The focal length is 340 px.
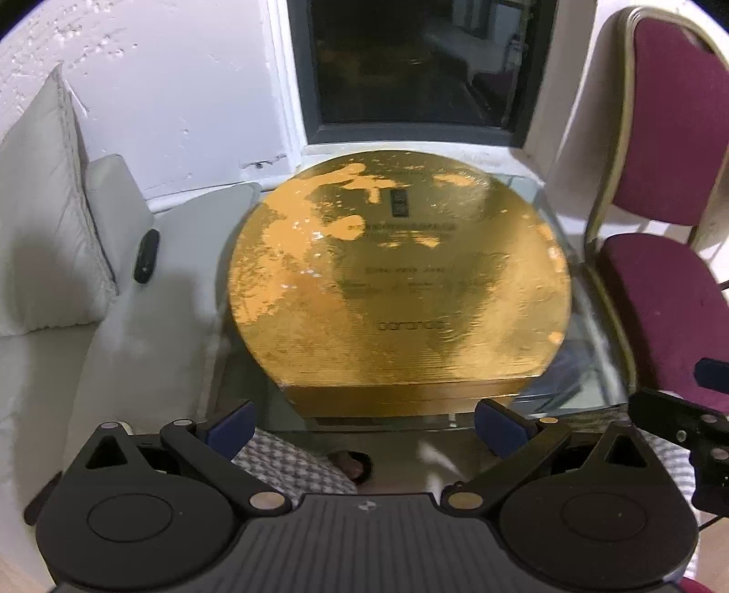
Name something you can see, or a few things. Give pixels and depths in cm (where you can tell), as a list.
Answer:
- gold box (399, 283): 31.8 cm
- glass table (588, 365)
- maroon chair (661, 297): 42.8 cm
- pale sofa (137, 319): 40.4 cm

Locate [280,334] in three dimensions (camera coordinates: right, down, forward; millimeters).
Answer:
(-80, 12, 296)

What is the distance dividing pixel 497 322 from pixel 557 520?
0.264m

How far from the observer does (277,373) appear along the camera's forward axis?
279 millimetres

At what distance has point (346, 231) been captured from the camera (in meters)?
0.353

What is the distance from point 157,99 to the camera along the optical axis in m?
0.416

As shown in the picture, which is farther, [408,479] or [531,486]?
[408,479]

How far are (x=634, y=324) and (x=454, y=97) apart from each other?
0.552 m

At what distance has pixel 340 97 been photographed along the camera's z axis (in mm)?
580

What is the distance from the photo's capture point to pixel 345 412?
335 mm

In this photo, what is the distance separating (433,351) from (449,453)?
542 millimetres

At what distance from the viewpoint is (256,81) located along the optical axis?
42.7cm

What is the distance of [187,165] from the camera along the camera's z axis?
551 millimetres

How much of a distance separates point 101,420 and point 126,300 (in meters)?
0.191

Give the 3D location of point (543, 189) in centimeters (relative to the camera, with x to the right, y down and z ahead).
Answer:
(36.8, -27.8, 61.5)

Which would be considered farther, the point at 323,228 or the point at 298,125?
the point at 298,125

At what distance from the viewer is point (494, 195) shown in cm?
38.3

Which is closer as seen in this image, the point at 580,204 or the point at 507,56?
the point at 507,56
